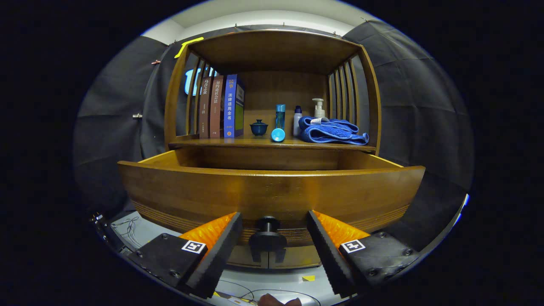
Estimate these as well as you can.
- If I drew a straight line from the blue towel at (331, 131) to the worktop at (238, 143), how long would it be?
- 0.223 m
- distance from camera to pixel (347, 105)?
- 0.433 m
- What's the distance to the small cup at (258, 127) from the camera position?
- 0.503 m
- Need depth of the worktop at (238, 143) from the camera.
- 0.286 m
